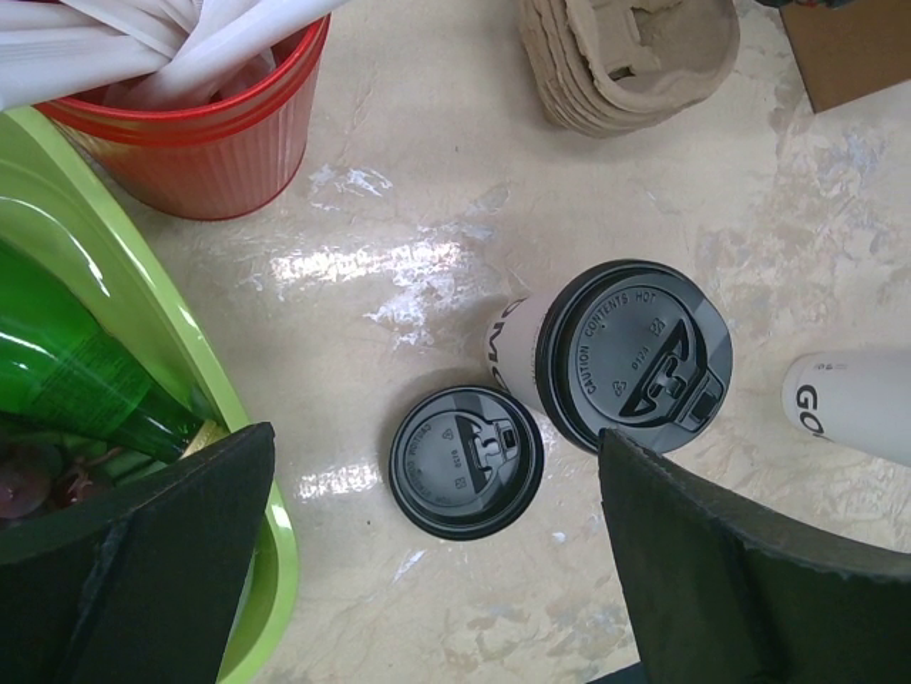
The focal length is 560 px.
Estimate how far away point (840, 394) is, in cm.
37.3
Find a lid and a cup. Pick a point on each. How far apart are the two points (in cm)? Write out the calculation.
Lid: at (466, 463), depth ≈ 33.2 cm
Cup: at (846, 398), depth ≈ 36.9 cm
Offset in the image plane ≈ 25.8 cm
Depth offset = 36.9 - 33.2 = 3.7 cm
Straight-line distance = √(offset in the image plane² + depth offset²) = √(25.8² + 3.7²) = 26.1 cm
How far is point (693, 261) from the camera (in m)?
0.391
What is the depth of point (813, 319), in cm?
43.0
